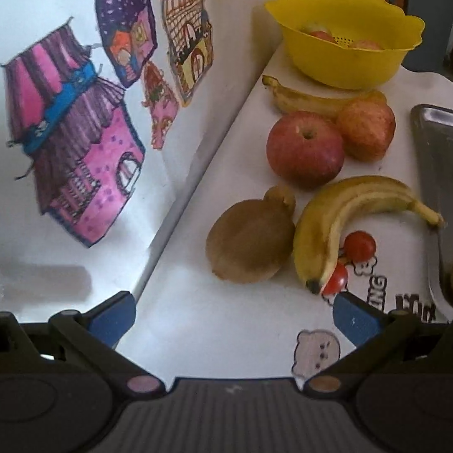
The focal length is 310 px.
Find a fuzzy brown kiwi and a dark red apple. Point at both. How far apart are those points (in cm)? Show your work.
Fuzzy brown kiwi: pixel (250, 241), depth ≈ 20.4 cm
Dark red apple: pixel (304, 149), depth ≈ 24.8 cm
Offset in the image plane ≈ 8.7 cm
Depth offset = 24.8 - 20.4 = 4.4 cm
Total distance = √(offset in the image plane² + depth offset²) = √(8.7² + 4.4²) = 9.7 cm
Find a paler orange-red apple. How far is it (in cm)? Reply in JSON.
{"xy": [368, 129], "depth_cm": 25.8}
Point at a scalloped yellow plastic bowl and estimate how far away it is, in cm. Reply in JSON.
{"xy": [344, 55], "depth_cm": 30.7}
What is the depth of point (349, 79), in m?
0.350
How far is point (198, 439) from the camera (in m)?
0.042
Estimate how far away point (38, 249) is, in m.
0.126
